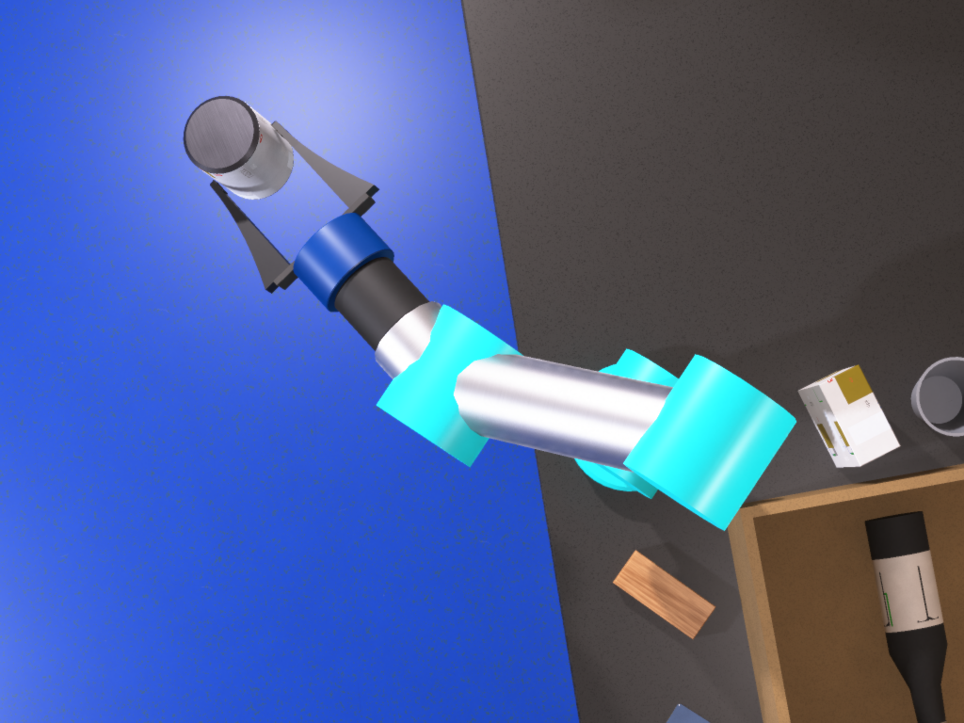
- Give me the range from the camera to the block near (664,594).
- Around 2.75 meters.
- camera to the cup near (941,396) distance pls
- About 2.78 meters.
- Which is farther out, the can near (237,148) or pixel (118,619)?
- Pixel (118,619) is the farther one.
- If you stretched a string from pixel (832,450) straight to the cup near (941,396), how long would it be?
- It's about 0.13 meters.
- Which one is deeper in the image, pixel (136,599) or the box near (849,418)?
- Pixel (136,599) is deeper.
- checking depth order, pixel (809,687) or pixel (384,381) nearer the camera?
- It looks like pixel (809,687) is nearer.
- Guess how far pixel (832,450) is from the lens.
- Roughly 2.75 meters.
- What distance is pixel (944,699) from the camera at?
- I'd estimate 2.77 meters.
